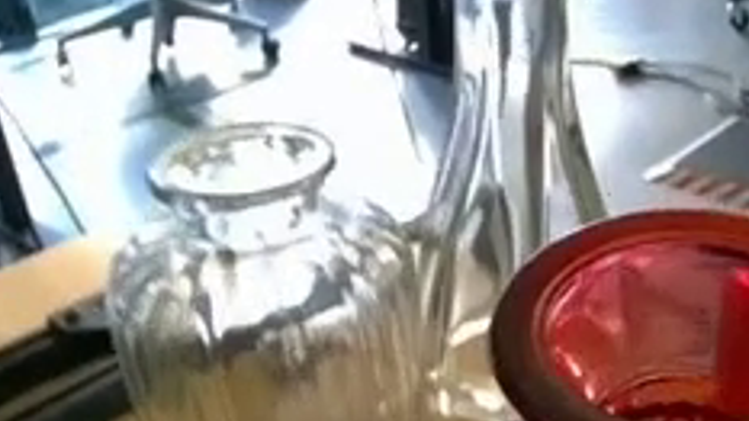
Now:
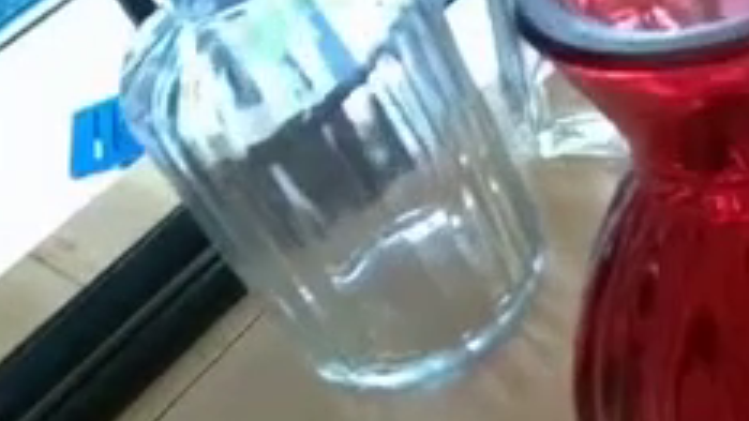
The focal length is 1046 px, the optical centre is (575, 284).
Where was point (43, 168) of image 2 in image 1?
out of view
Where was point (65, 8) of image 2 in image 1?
out of view
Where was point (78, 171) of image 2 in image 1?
out of view
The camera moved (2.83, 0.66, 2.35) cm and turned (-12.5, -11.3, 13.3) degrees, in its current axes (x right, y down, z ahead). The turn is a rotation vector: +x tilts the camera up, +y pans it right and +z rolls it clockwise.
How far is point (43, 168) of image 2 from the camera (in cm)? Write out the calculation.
Same point in image 1: out of view, so can't triangulate
Estimated depth ~ 253.4 cm
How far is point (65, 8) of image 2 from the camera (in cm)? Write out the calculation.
Same point in image 1: out of view, so can't triangulate
Estimated depth ~ 329.7 cm
